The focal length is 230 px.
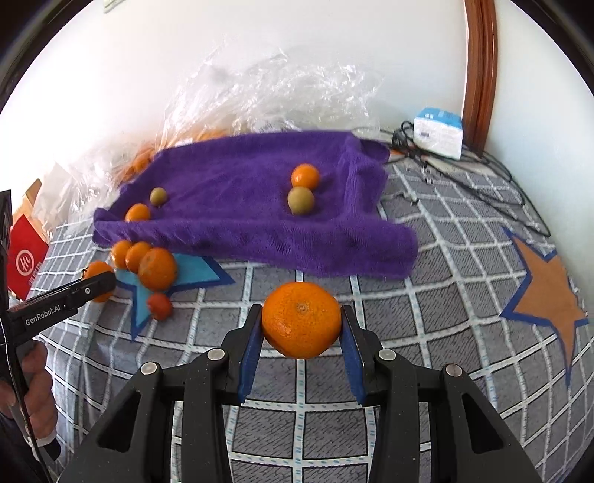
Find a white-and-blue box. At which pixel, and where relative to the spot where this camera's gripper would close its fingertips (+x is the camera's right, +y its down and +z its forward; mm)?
(438,132), offset (225, -234, 159)

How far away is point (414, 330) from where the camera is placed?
140 millimetres

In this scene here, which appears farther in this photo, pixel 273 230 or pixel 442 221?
pixel 442 221

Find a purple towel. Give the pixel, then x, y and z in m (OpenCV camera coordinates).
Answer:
[241, 230], at (-0.048, -0.018, 0.179)

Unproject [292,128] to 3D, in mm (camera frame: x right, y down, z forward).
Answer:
(-14, -198, 328)

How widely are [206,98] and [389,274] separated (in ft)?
1.478

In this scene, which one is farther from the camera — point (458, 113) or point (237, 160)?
point (458, 113)

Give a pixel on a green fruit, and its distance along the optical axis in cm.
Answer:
(300, 200), 21.4 cm

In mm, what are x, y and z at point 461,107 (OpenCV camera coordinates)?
(385, -351, 364)

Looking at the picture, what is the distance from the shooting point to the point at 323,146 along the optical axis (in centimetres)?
29.8

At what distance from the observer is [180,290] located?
186 mm

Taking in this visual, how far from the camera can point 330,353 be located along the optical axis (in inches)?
5.54

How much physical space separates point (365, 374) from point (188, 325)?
0.485 feet

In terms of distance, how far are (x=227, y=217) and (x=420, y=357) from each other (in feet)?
0.726

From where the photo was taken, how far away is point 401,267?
0.536ft

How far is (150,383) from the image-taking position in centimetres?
5.3

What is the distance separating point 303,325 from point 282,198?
175 mm

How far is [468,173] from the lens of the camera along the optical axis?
10.71 inches

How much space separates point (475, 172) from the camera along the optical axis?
0.892 feet

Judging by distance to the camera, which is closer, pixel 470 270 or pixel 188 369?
pixel 188 369

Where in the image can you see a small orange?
(304, 176)
